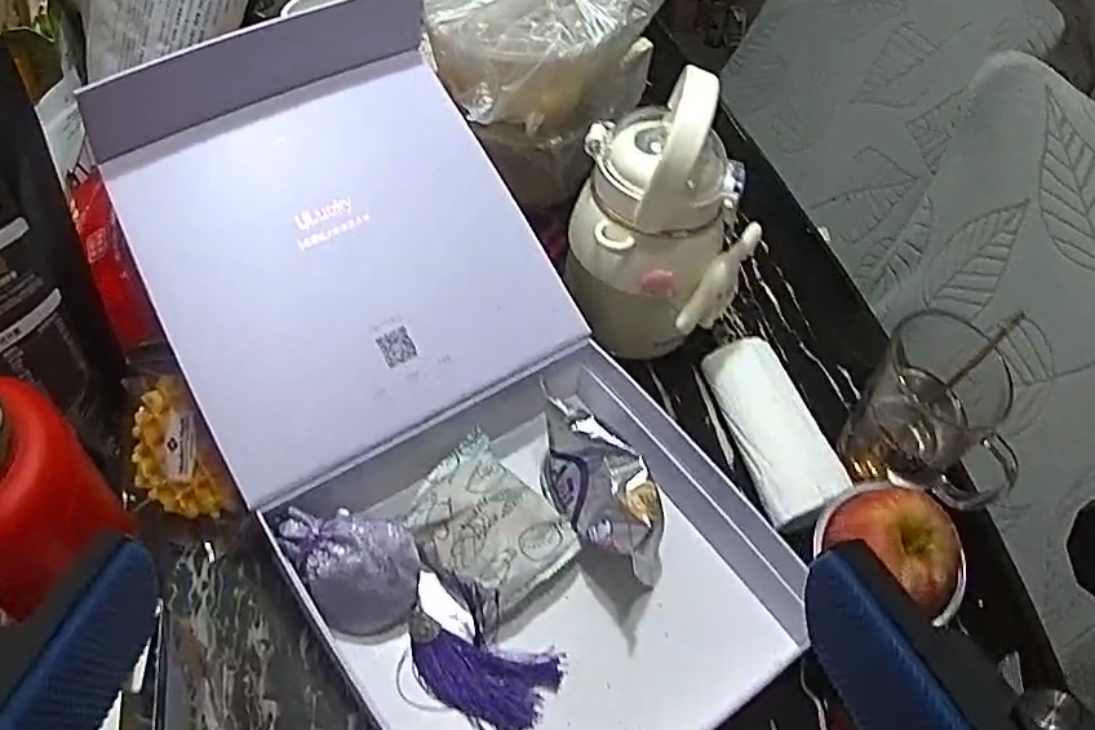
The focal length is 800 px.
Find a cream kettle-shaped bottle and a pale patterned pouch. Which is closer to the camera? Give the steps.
Cream kettle-shaped bottle: at (652, 239), depth ≈ 44.1 cm
Pale patterned pouch: at (497, 536), depth ≈ 40.0 cm
Compare the depths: 40.0 < 44.1
Answer: pale patterned pouch
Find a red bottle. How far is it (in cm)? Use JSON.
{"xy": [13, 485], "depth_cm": 28.7}
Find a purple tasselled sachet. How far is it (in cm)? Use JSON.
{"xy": [355, 569], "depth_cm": 37.7}
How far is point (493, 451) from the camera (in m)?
0.472
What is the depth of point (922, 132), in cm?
73.1
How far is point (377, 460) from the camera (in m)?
0.418
